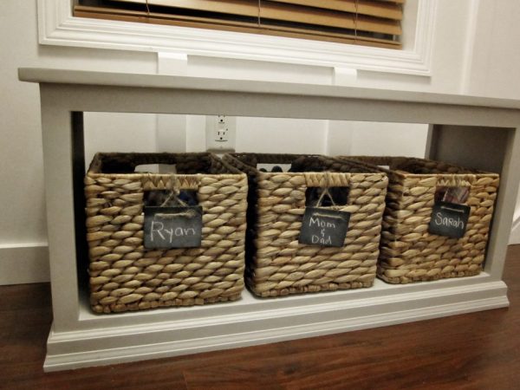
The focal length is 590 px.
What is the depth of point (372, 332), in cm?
119.4
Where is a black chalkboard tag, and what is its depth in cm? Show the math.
Pixel: (172, 227)
Edges: (144, 229), (201, 224)
Size in the image = √((201 - 144)² + (229 - 224)²) = 57 px
Real size ≈ 10.2 cm
Distance = focal length · real size / size in the image = 590 · 10.2 / 57 = 105.6 cm
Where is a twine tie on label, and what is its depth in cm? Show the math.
Pixel: (326, 191)
Edges: (320, 206), (328, 172)
Size in the image = √((328 - 320)² + (206 - 172)²) = 35 px
Real size ≈ 7.1 cm
Distance = focal length · real size / size in the image = 590 · 7.1 / 35 = 119.7 cm
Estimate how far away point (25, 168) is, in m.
1.334
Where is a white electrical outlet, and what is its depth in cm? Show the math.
Pixel: (221, 133)
Edges: (219, 152), (221, 115)
Size in the image = √((221 - 219)² + (152 - 115)²) = 37 px
Real size ≈ 9.0 cm
Distance = focal length · real size / size in the image = 590 · 9.0 / 37 = 143.5 cm
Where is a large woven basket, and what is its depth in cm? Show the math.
Pixel: (286, 224)
Edges: (224, 159), (376, 261)
Size in the image = √((376 - 224)² + (261 - 159)²) = 183 px
Real size ≈ 36.0 cm
Distance = focal length · real size / size in the image = 590 · 36.0 / 183 = 116.1 cm
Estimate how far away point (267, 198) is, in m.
1.110
